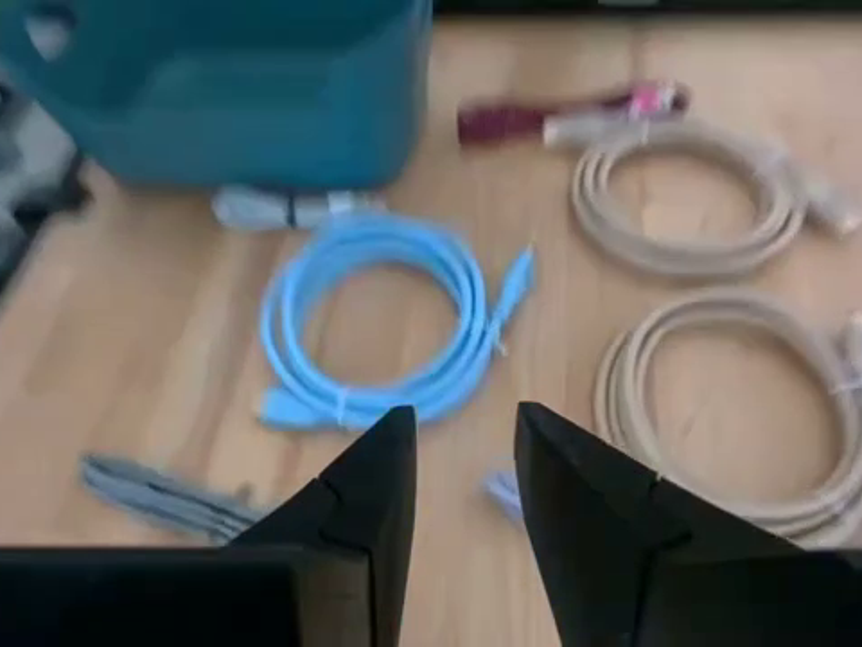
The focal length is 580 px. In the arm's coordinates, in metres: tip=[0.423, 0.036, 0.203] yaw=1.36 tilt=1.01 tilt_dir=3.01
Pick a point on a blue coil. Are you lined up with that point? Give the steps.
Blue coil: pixel (376, 324)
Spot straight below the gripper: (482, 620)
Gap right in the picture ≈ -0.053 m
Gap up in the picture ≈ 0.161 m
Picture right, in the arm's axes = (cos(yaw), sin(yaw)) = (cos(1.36), sin(1.36)) = (0.209, 0.978)
Picture up, in the arm's axes = (-sin(yaw), cos(yaw)) = (-0.978, 0.209)
Move = gap right × picture right + gap up × picture up = -0.053 × (0.209, 0.978) + 0.161 × (-0.978, 0.209) = (-0.169, -0.018) m
Target = tip + move = (0.423, 0.036) + (-0.169, -0.018) = (0.254, 0.018) m
Length of the move = √((-0.169)² + (-0.018)²) = 0.170 m
Lined up (within 0.02 m)? 0.170 ≥ 0.02, so no
